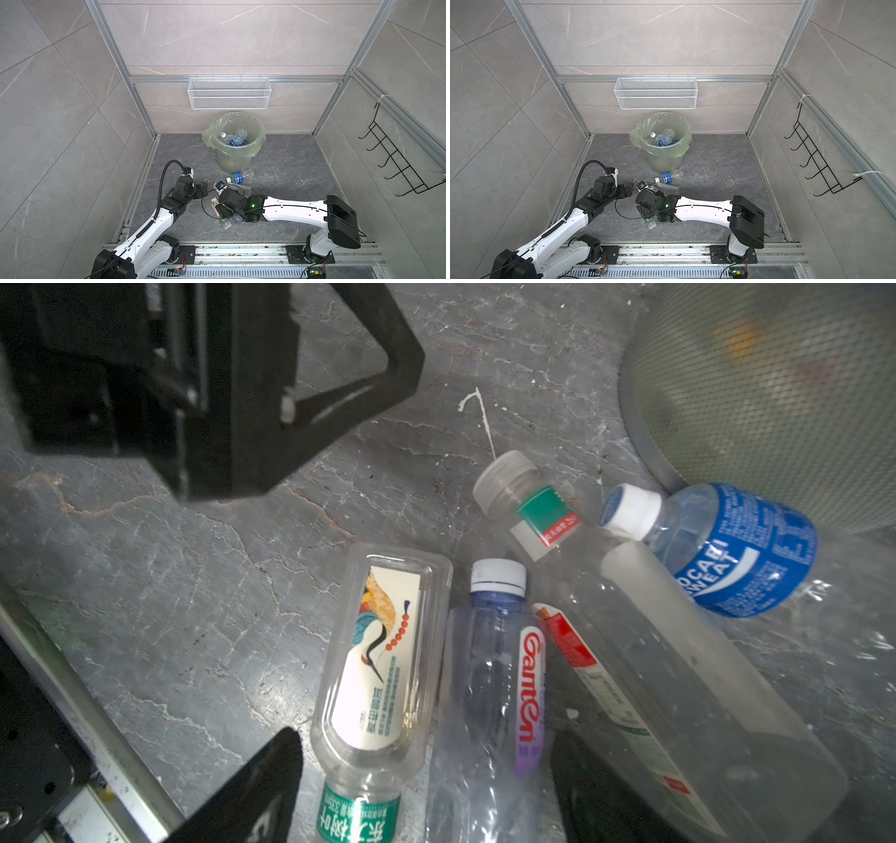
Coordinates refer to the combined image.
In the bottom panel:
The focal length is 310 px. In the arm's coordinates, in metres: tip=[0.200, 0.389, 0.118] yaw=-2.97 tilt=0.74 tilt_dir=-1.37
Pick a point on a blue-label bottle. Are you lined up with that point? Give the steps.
Blue-label bottle: pixel (736, 554)
Spot straight below the gripper: (427, 711)
Error right in the picture ≈ 0.155 m
Error up in the picture ≈ 0.070 m
Picture right, in the arm's axes = (cos(yaw), sin(yaw)) = (cos(-2.97), sin(-2.97)) = (-0.985, -0.171)
Picture up, in the arm's axes = (-sin(yaw), cos(yaw)) = (0.171, -0.985)
Move = error right · picture right + error up · picture up = 0.155 · (-0.985, -0.171) + 0.070 · (0.171, -0.985) = (-0.141, -0.095) m
New position = tip + move = (0.200, 0.389) + (-0.141, -0.095) = (0.059, 0.294) m
Length of the move = √((-0.141)² + (-0.095)²) = 0.170 m
Lined up (within 0.02 m)? 0.170 ≥ 0.02, so no
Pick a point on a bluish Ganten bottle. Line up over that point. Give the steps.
Bluish Ganten bottle: pixel (489, 686)
Spot straight below the gripper: (427, 711)
Error right in the picture ≈ 0.030 m
Error up in the picture ≈ 0.010 m
Picture right, in the arm's axes = (cos(yaw), sin(yaw)) = (cos(-2.97), sin(-2.97)) = (-0.985, -0.171)
Picture up, in the arm's axes = (-sin(yaw), cos(yaw)) = (0.171, -0.985)
Move = error right · picture right + error up · picture up = 0.030 · (-0.985, -0.171) + 0.010 · (0.171, -0.985) = (-0.028, -0.015) m
New position = tip + move = (0.200, 0.389) + (-0.028, -0.015) = (0.172, 0.374) m
Length of the move = √((-0.028)² + (-0.015)²) = 0.032 m
Already lined up (within 0.02 m)? 0.032 ≥ 0.02, so no
